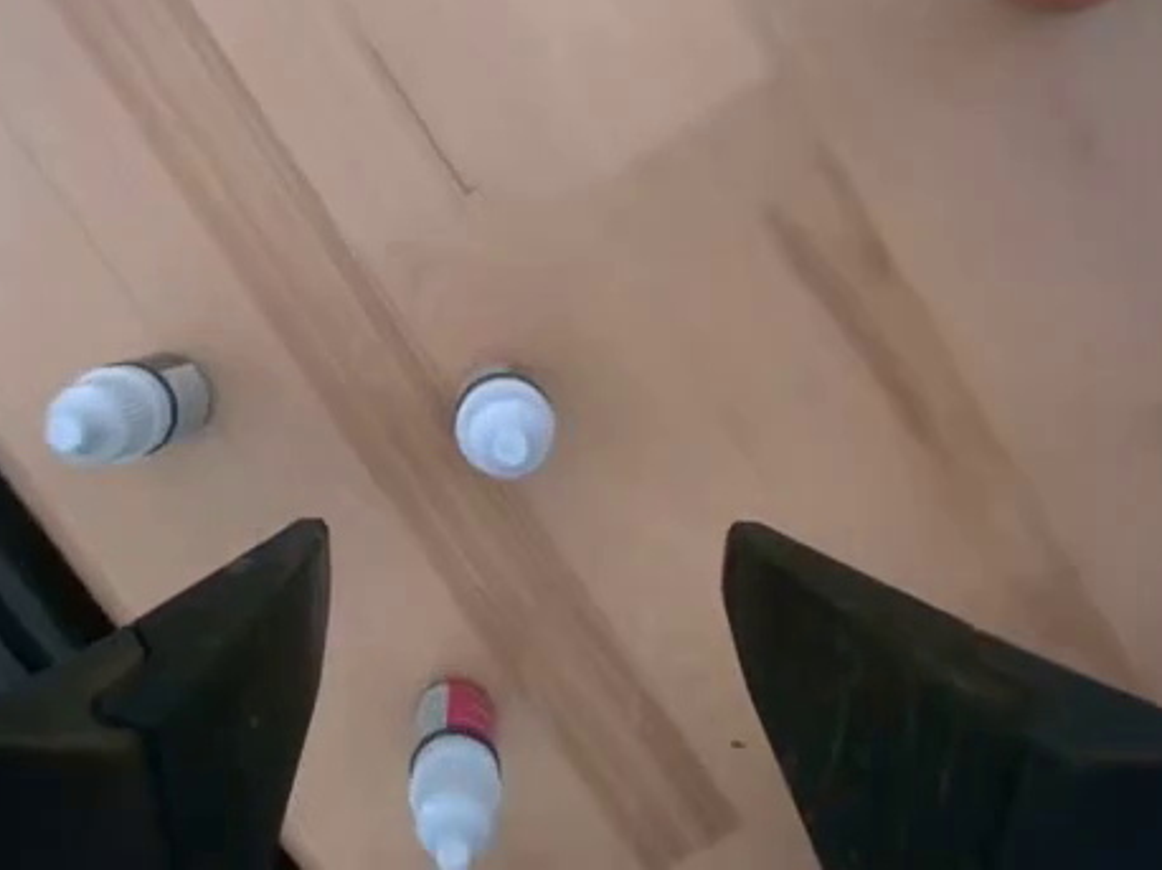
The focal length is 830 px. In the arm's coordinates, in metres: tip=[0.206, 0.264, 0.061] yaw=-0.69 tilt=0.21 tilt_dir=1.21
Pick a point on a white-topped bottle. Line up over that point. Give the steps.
White-topped bottle: at (138, 402)
Spot straight below the gripper: (541, 436)
Gap right in the image ≈ -0.075 m
Gap up in the image ≈ 0.014 m
Image right, in the arm's axes = (cos(yaw), sin(yaw)) = (cos(-0.69), sin(-0.69)) = (0.771, -0.637)
Image up, in the arm's axes = (-sin(yaw), cos(yaw)) = (0.637, 0.771)
Move = gap right × image right + gap up × image up = -0.075 × (0.771, -0.637) + 0.014 × (0.637, 0.771) = (-0.049, 0.059) m
Goal = tip + move = (0.206, 0.264) + (-0.049, 0.059) = (0.157, 0.323) m
Length of the move = √((-0.049)² + 0.059²) = 0.077 m
Already lined up (within 0.02 m)? 0.077 ≥ 0.02, so no
